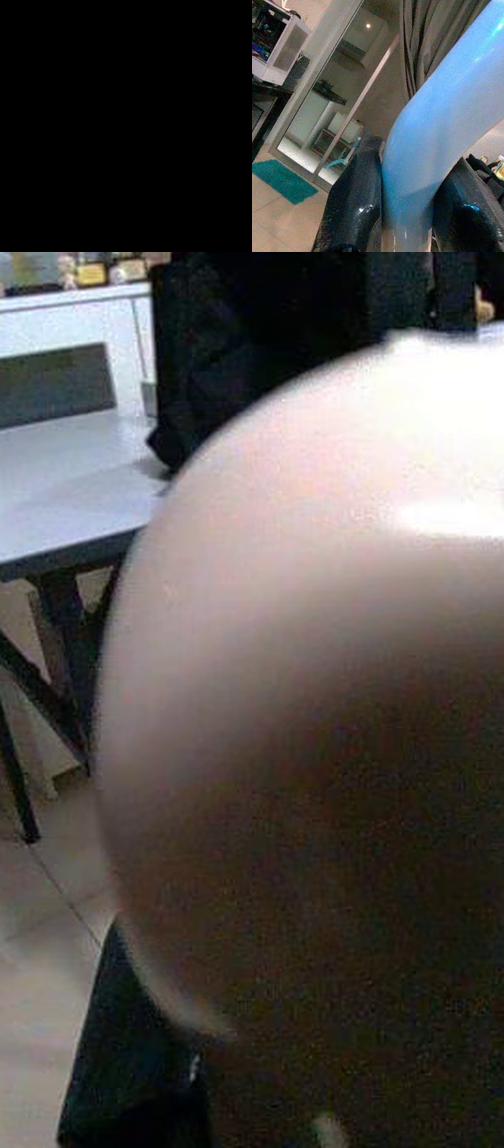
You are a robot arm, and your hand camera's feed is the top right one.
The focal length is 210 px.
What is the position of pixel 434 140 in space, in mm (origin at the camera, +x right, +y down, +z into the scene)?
(15, 4, 58)

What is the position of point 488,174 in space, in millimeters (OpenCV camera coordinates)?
(337, 147, 639)

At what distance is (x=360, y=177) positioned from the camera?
0.195 ft

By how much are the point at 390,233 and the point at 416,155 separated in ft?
0.106

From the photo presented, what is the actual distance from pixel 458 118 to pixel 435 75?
0.014 meters

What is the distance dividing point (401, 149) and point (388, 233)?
0.033 m

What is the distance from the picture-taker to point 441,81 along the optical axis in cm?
5.8

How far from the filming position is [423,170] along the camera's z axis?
0.200 ft

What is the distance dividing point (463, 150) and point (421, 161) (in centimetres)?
1.3

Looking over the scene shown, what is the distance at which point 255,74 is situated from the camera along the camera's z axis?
1.135 m

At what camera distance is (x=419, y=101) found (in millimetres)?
61

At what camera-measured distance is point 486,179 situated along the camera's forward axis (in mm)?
614

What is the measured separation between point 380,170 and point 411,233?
0.083 ft

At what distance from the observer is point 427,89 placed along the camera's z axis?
60 mm

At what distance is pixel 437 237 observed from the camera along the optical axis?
72 millimetres

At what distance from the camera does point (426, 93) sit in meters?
0.060

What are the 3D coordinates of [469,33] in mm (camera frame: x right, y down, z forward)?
(26, -26, 59)
